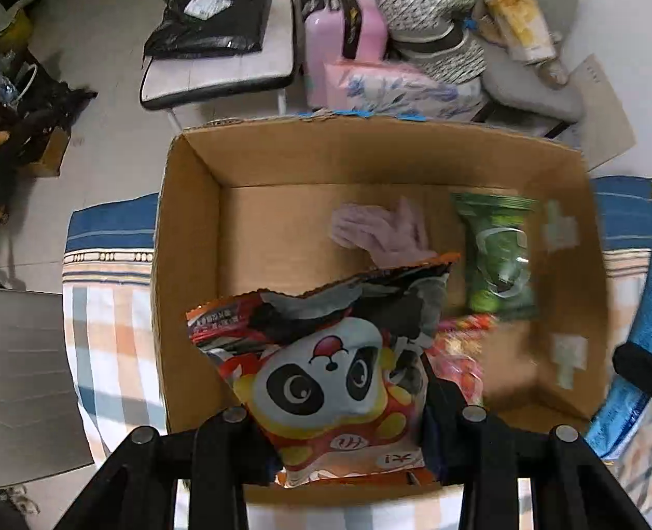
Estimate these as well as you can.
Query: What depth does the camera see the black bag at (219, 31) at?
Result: 62.8 centimeters
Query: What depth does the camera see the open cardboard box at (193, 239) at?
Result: 23.0 centimeters
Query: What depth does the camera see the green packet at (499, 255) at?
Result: 24.7 centimeters
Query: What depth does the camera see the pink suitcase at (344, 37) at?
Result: 68.6 centimeters
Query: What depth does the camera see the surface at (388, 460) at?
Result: 8.4 centimeters
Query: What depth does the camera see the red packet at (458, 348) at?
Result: 24.9 centimeters
